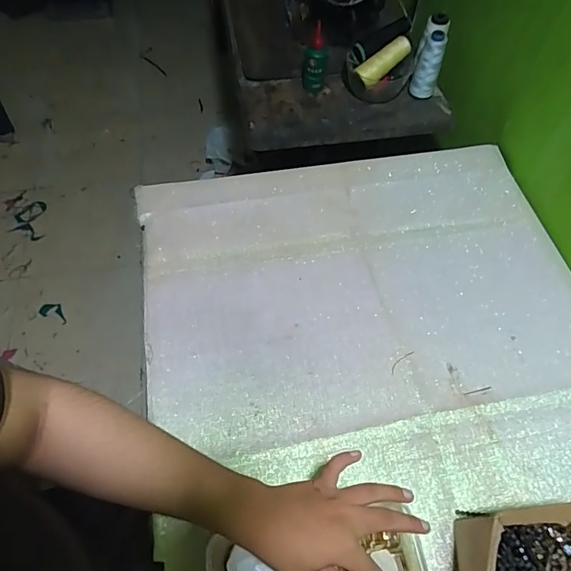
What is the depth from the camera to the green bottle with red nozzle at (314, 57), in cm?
78.4
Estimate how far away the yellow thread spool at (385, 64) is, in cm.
77.8
